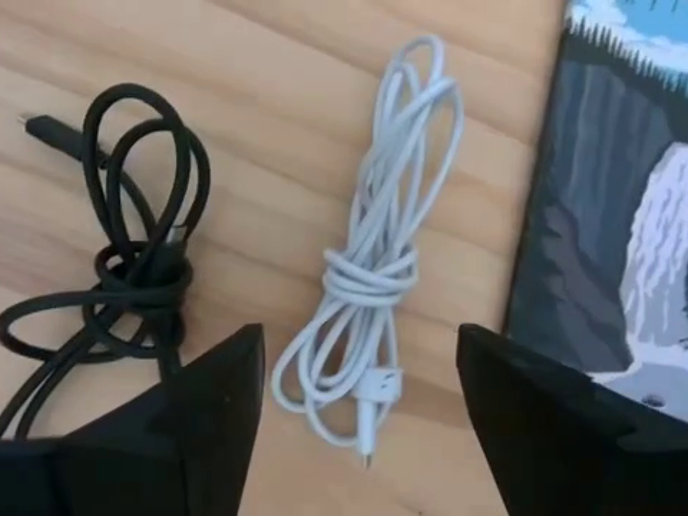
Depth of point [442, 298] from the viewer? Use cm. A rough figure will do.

It's roughly 23 centimeters from the lens.

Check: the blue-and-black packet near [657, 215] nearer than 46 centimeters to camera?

yes

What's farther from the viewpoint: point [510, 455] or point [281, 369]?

Point [281, 369] is deeper.

